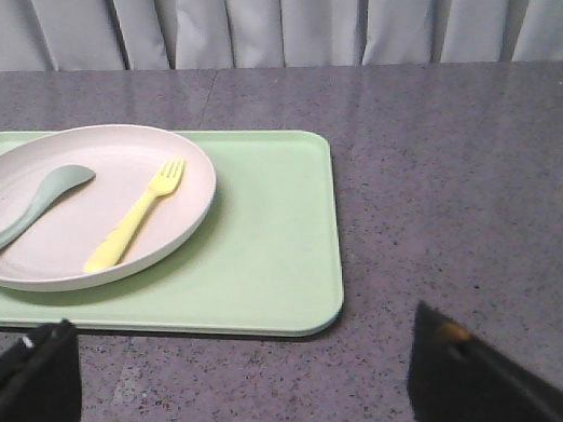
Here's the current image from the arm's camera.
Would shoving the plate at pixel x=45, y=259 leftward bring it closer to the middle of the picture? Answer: No
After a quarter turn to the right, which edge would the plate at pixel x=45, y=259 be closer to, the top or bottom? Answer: Top
